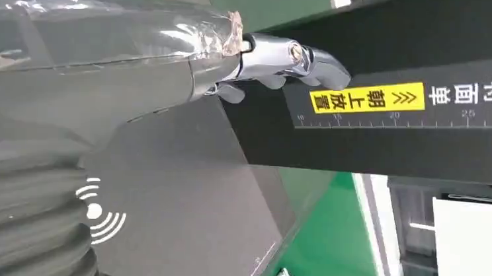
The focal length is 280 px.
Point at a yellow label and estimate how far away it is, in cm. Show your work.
Position in the image: (395, 98)
Endpoints: (311, 100), (424, 96)
Span in the image = √((424 − 311)² + (100 − 96)²) = 113 px
Physical span ≈ 9.2 cm
Distance from the camera = focal length × physical span ÷ span in the image = 280 × 9.2 ÷ 113 = 22.8 cm
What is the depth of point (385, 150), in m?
0.246
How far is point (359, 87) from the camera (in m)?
0.226
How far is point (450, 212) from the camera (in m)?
2.456
